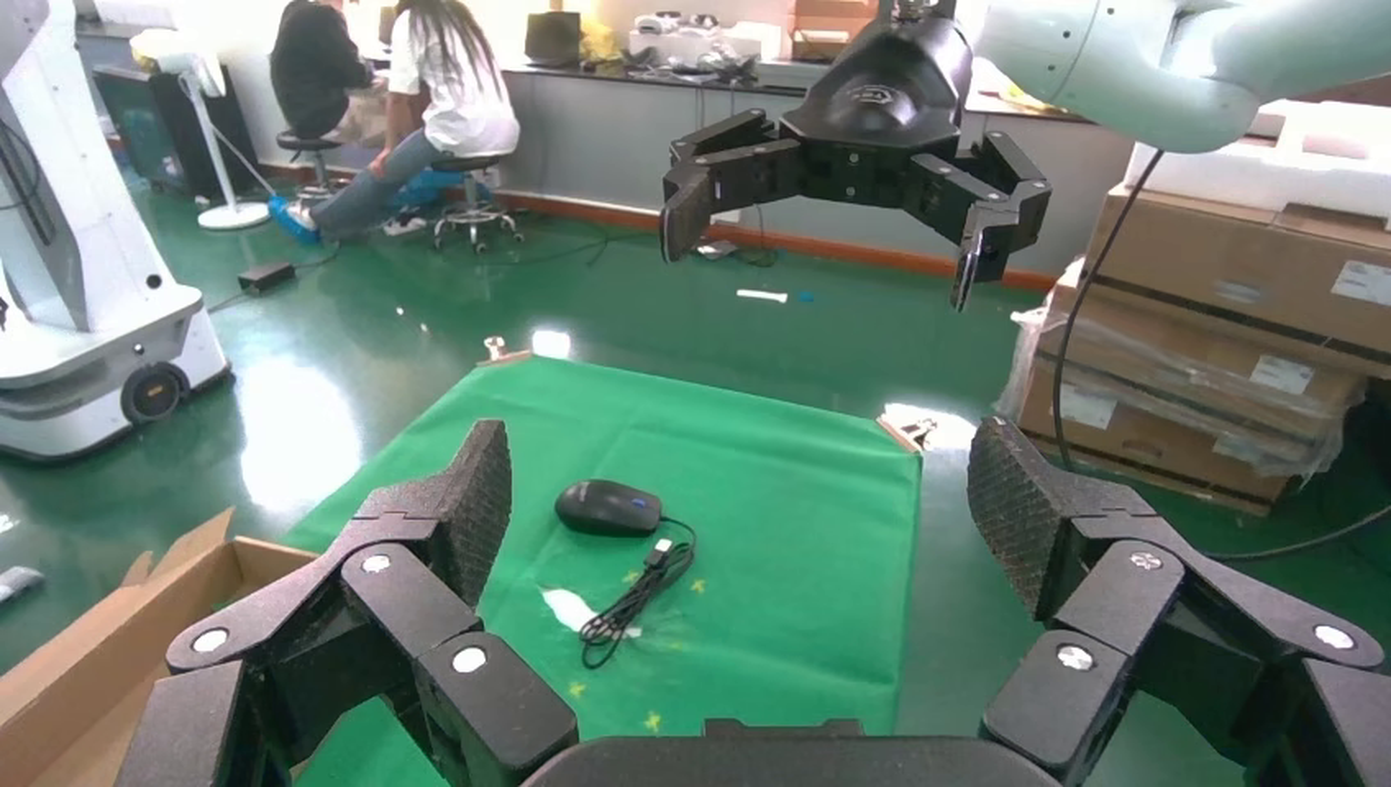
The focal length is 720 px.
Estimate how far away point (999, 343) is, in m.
1.290
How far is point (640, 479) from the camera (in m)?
0.782
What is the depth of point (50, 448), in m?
0.915
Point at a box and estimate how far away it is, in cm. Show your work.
Pixel: (1267, 277)
Endpoints: (1241, 337), (1269, 212)
Size in pixels = sqrt((1269 - 1241)^2 + (337 - 212)^2) = 128 px
Physical size ≈ 13.3 cm
Depth = focal length * physical size / size in pixels = 720 * 13.3 / 128 = 74.8 cm
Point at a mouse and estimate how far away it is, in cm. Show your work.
Pixel: (601, 507)
Endpoints: (557, 502), (659, 514)
Size in pixels = sqrt((659 - 557)^2 + (514 - 502)^2) = 103 px
Physical size ≈ 10.3 cm
Depth = focal length * physical size / size in pixels = 720 * 10.3 / 103 = 72.0 cm
